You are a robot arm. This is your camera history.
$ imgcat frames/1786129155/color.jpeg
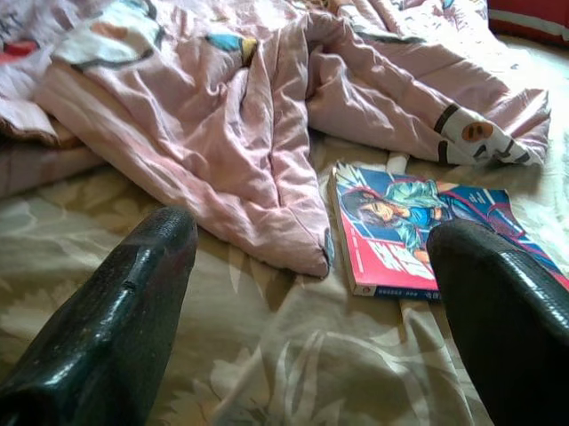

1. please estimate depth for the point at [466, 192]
38.8 centimeters
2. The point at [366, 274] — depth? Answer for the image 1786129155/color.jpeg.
27.6 centimeters
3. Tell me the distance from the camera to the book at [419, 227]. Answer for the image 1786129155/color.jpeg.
33.3 centimeters
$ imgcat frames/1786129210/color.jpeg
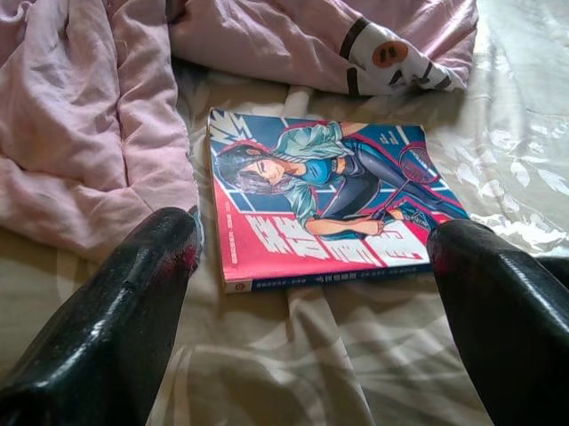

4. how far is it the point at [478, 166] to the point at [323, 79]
18.2 centimeters
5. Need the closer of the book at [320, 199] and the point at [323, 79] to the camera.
the book at [320, 199]
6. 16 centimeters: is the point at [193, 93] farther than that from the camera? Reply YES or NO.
YES
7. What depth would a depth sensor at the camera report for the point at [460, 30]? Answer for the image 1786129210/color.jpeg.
41.2 centimeters
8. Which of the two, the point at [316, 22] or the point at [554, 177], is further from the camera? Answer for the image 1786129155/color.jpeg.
the point at [554, 177]
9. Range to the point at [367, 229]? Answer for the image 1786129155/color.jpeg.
31.5 centimeters
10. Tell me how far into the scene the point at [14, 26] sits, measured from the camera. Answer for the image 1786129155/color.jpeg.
40.8 centimeters
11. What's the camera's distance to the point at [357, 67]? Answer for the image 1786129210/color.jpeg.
34.3 centimeters
